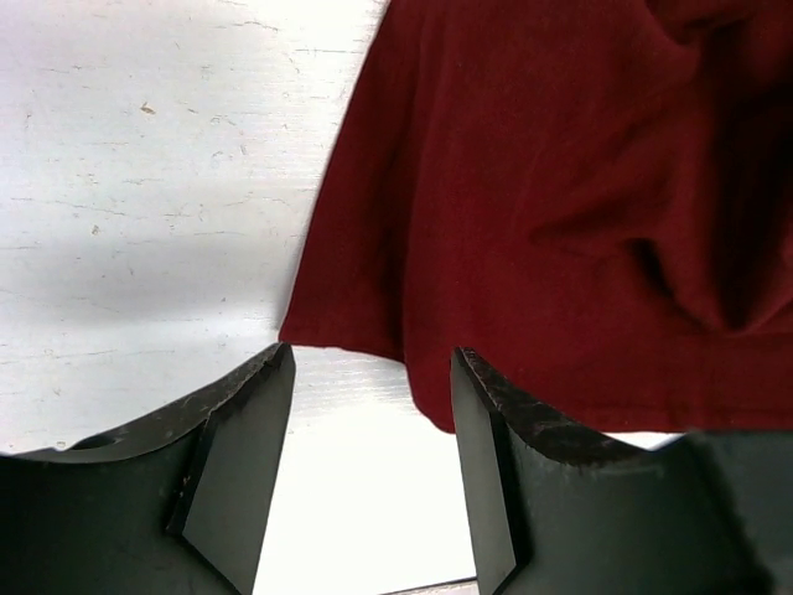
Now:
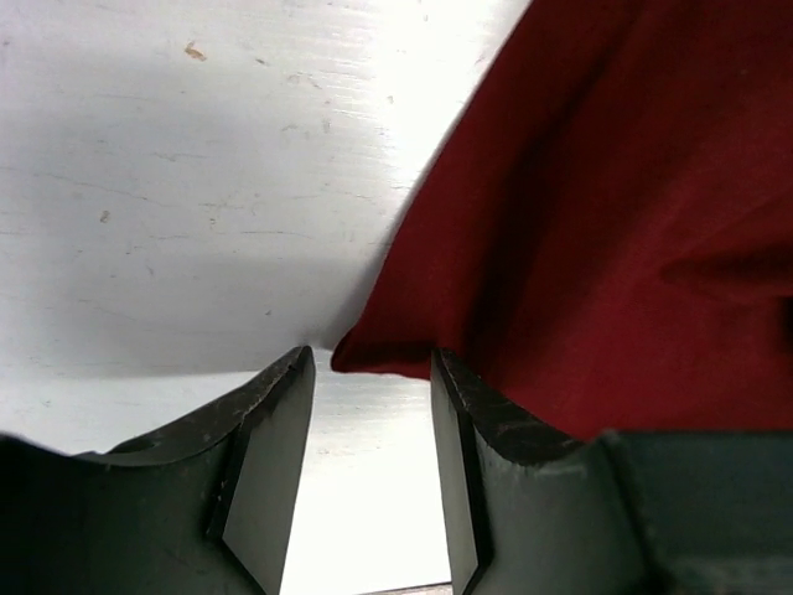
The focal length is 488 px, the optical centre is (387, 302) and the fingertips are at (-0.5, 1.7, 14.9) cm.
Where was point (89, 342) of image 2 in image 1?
[89, 334]
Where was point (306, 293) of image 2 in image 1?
[249, 280]
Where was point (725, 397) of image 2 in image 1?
[614, 338]
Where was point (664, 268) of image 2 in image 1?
[529, 233]
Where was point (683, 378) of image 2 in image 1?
[573, 325]
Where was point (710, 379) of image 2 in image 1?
[596, 324]
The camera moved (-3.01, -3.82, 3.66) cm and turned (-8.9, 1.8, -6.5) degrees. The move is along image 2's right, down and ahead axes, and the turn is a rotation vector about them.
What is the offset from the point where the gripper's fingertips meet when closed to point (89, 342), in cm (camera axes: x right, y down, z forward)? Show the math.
Same point in image 1: (89, 334)
Lens distortion: small
Without the rotation = (89, 334) rotated by (8.9, -1.8, 6.5) degrees = (68, 222)
Parallax in y = 222 - 342 = -120 px
Pixels from centre = 222 - 302 = -80 px
Depth = (focal length × move down - pixels from centre × move ahead) / parallax = (488 × (-3.82) - (-80) × 3.66) / (-120) = (-1864.16 - (-292.8)) / (-120) = -1571.36 / (-120) = 13.1 cm
Right of the camera = (x - centre x) × depth / focal length = (89 - 387) × 13.1 / 488 = -8.0 cm
Down from the camera = (y - centre y) × depth / focal length = (342 - 302) × 13.1 / 488 = 1.1 cm
Offset = (right, down, depth) - fingertips = (-8.0, 1.1, 13.1) - (-0.5, 1.7, 14.9) = (-7.5, -0.6, -1.8) cm
Between the fingers? no
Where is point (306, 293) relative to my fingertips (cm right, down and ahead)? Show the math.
Same point in image 1: (249, 280)
Lens distortion: small
Without the rotation = (249, 280) rotated by (8.9, -1.8, 6.5) degrees = (237, 185)
Parallax in y = 185 - 293 = -108 px
Pixels from centre = 185 - 302 = -117 px
Depth = (focal length × move down - pixels from centre × move ahead) / parallax = (488 × (-3.82) - (-117) × 3.66) / (-108) = (-1864.16 - (-428.22)) / (-108) = -1435.94 / (-108) = 13.3 cm
Right of the camera = (x - centre x) × depth / focal length = (306 - 387) × 13.3 / 488 = -2.2 cm
Down from the camera = (y - centre y) × depth / focal length = (293 - 302) × 13.3 / 488 = -0.2 cm
Offset = (right, down, depth) - fingertips = (-2.2, -0.2, 13.3) - (-0.5, 1.7, 14.9) = (-1.7, -1.9, -1.6) cm
Between the fingers? no
